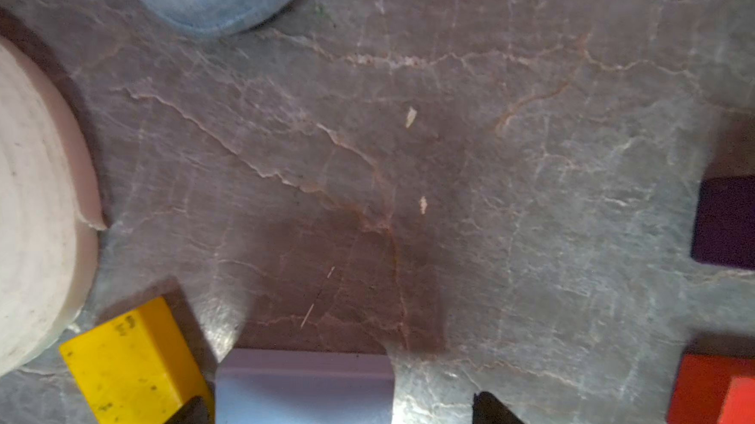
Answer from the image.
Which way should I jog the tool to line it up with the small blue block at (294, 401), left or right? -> Left
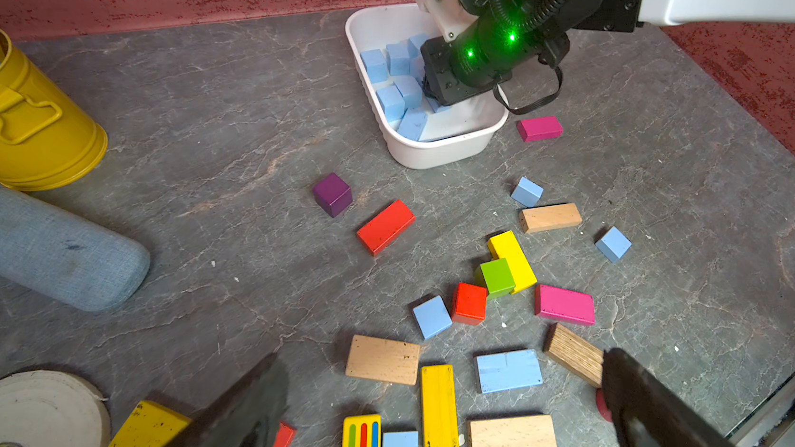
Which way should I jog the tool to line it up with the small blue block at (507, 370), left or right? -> Right
